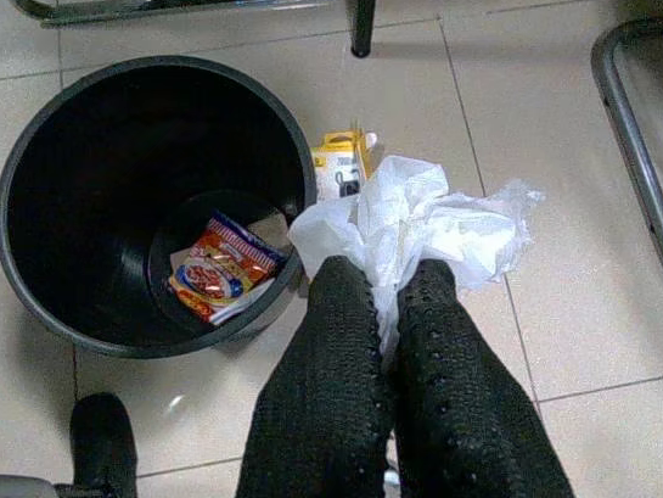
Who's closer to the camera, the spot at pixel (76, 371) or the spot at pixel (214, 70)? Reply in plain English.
Between the spot at pixel (76, 371) and the spot at pixel (214, 70), the lens is nearest to the spot at pixel (214, 70).

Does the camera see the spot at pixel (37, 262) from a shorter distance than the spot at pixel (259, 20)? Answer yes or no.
Yes

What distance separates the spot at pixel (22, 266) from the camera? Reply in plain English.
Measured from the camera, the spot at pixel (22, 266) is 0.41 m away.

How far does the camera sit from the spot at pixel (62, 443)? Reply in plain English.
The z-distance from the camera to the spot at pixel (62, 443) is 0.64 m.

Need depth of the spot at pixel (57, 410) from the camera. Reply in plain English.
From the look of it, the spot at pixel (57, 410) is 0.64 m from the camera.

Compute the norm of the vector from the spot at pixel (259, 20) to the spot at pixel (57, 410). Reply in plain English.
The direct distance between the spot at pixel (259, 20) and the spot at pixel (57, 410) works out to 0.62 m.

